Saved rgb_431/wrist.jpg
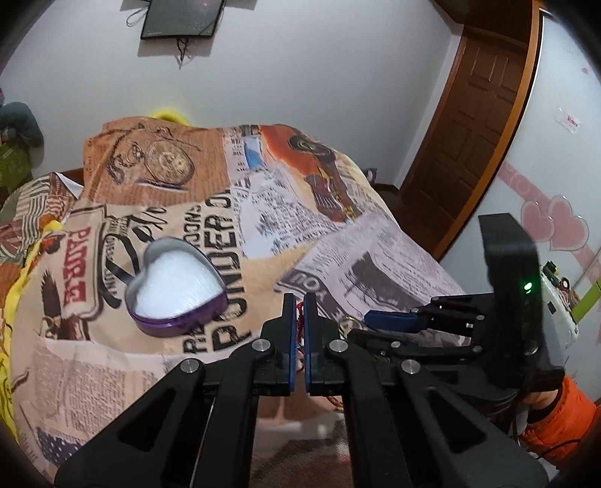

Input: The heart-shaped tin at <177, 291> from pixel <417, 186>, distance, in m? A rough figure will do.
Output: 2.22 meters or so.
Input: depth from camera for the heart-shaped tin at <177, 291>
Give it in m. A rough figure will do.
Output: About 0.19 meters from the camera.
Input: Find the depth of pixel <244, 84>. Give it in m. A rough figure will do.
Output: It's about 1.08 meters away.
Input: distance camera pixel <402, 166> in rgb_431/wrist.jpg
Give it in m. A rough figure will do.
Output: Somewhere near 2.09 meters.
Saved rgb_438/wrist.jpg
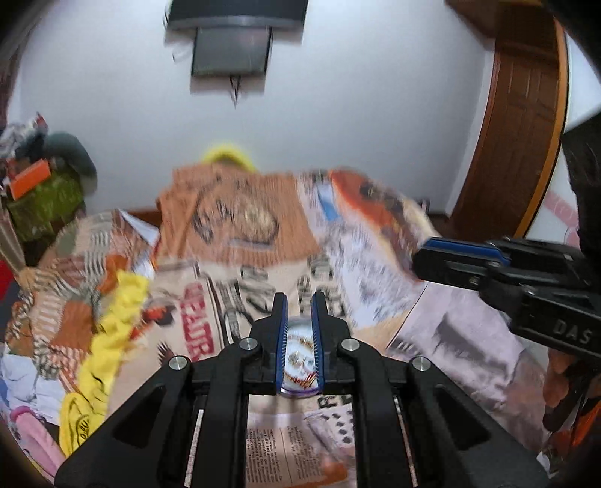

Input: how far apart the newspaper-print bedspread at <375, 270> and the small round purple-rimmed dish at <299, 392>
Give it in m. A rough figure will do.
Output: Around 0.27 meters.
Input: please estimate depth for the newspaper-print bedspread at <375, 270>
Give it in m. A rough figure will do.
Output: I'd say 0.42 meters.
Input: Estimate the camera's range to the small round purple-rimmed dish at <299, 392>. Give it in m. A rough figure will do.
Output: Approximately 0.22 meters.
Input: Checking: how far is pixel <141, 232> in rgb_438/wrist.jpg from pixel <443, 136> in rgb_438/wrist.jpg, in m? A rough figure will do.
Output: Somewhere around 2.14 meters.
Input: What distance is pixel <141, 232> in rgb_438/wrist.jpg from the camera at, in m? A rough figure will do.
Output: I'd say 0.70 meters.
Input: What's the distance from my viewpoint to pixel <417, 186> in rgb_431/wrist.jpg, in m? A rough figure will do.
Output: About 1.95 meters.
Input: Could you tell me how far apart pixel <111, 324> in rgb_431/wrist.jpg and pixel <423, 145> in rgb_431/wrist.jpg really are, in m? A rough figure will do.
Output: Around 2.35 meters, point to point.
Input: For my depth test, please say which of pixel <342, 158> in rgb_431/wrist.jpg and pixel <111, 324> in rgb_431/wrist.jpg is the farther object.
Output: Pixel <342, 158> in rgb_431/wrist.jpg is further.
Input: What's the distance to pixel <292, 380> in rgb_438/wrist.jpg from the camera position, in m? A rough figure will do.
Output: Looks like 0.23 meters.
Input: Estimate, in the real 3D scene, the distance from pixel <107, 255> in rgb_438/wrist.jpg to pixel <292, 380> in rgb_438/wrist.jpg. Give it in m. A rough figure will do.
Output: They're about 0.76 meters apart.
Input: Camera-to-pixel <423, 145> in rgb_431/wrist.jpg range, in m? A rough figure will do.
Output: Somewhere near 1.82 meters.
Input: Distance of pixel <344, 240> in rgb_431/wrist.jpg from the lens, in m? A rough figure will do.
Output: About 0.32 meters from the camera.
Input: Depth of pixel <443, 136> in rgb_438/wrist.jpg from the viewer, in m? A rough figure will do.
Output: 1.53 meters from the camera.
